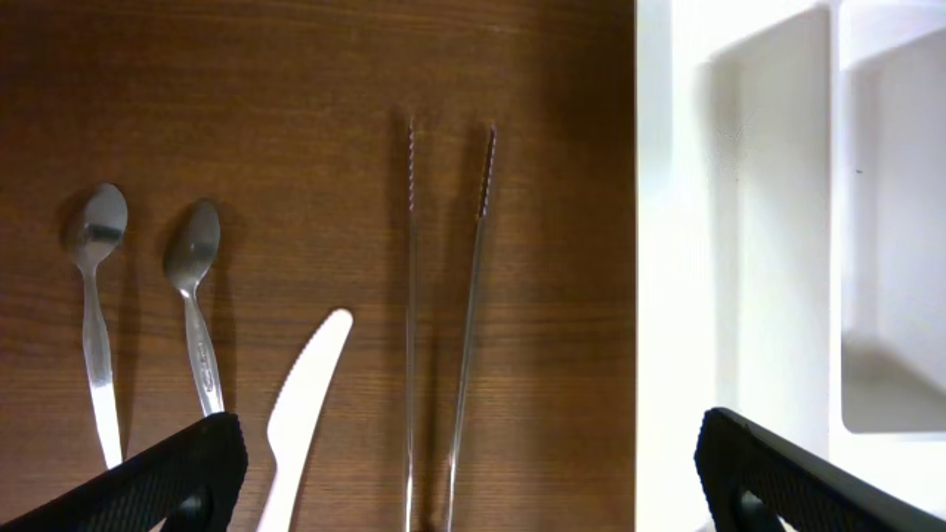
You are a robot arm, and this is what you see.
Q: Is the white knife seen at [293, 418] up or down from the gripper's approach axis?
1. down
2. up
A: 1
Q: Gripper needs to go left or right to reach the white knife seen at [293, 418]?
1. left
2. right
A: 1
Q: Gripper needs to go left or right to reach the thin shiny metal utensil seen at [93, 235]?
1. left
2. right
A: 1
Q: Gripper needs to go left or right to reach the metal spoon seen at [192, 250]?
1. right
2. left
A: 2
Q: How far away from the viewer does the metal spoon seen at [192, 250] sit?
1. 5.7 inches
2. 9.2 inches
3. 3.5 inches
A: 2
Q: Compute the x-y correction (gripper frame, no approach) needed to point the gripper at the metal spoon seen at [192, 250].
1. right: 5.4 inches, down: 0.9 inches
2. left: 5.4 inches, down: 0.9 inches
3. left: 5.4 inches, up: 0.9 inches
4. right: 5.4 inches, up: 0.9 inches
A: 2
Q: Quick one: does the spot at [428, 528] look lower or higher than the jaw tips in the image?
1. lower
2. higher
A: 1
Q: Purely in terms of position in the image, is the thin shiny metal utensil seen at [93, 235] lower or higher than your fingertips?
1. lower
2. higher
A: 2
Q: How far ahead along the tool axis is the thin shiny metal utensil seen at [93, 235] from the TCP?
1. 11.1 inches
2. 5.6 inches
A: 2
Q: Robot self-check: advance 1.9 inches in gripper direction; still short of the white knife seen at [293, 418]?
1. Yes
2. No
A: 1
